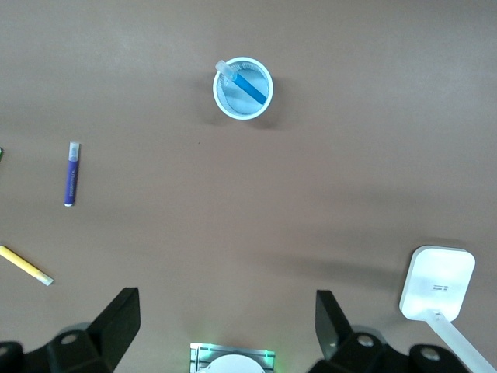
In the wrist camera view, aligning the jaws with the blue marker located at (223, 67) takes a move of 2.6cm to the left and 20.1cm up.
The fingertips would come level with the blue marker located at (223, 67) after a forward move of 30.0cm.
